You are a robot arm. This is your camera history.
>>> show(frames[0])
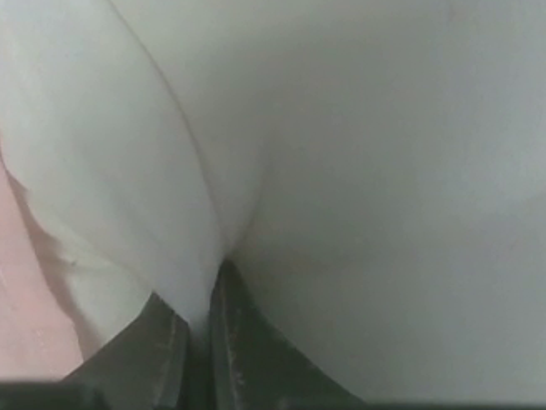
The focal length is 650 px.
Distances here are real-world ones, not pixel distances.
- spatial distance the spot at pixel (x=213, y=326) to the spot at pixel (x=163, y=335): 0.010 m
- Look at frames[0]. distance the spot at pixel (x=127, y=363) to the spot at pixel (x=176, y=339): 0.013 m
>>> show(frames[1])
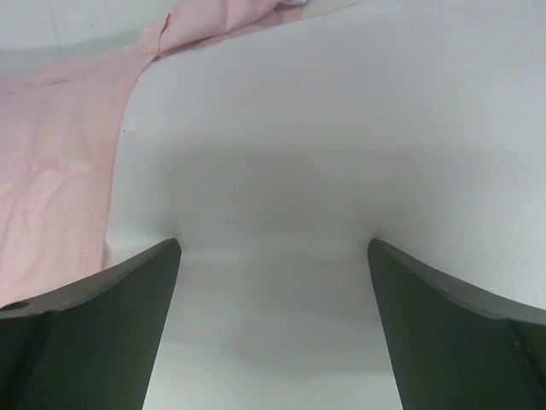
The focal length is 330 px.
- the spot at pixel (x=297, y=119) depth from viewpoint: 0.155 m
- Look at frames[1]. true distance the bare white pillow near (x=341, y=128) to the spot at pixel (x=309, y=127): 0.014 m
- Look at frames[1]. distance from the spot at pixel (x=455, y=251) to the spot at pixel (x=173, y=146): 0.139 m
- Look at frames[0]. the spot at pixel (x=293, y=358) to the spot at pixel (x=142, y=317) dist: 0.027 m
